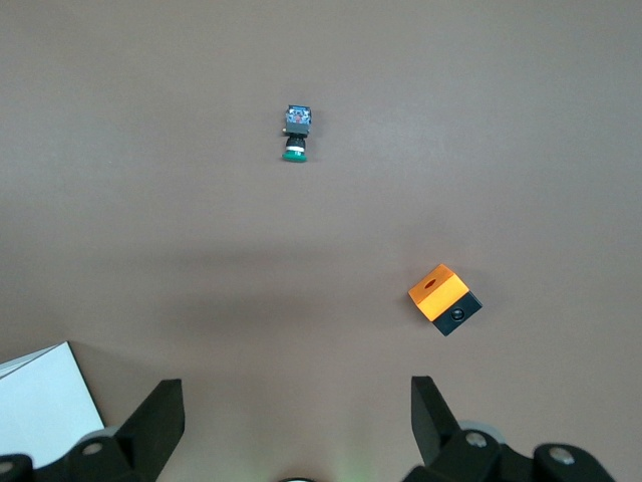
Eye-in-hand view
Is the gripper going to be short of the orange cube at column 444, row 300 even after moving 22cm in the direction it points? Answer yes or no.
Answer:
yes
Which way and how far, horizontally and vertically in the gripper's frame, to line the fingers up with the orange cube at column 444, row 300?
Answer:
right 18.9cm and down 6.9cm
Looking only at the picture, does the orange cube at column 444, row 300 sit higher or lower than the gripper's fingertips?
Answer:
higher
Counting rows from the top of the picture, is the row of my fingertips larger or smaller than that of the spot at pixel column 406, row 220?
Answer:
larger
